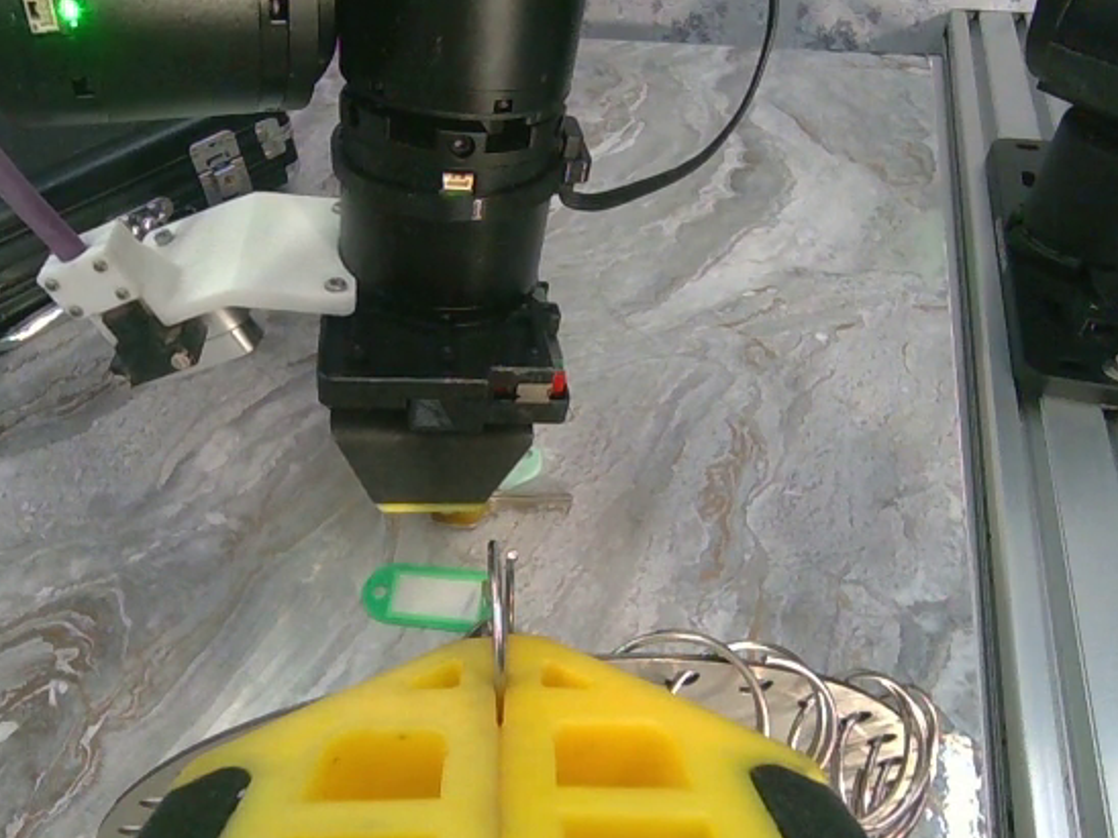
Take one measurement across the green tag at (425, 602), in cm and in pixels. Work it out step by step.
Physical size ~ 2.1 cm
Edge pixels: (423, 627), (428, 568)
Apparent size = sqrt((428 - 423)**2 + (627 - 568)**2) = 59 px
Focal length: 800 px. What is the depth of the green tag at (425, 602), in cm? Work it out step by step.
Distance from the camera = focal length * physical size / apparent size = 800 * 2.1 / 59 = 28.5 cm
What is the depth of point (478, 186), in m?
0.189
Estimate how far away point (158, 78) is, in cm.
15.2
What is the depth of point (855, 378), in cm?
33.4
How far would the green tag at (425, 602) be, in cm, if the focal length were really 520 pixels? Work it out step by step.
Distance from the camera = focal length * physical size / apparent size = 520 * 2.1 / 59 = 18.5 cm
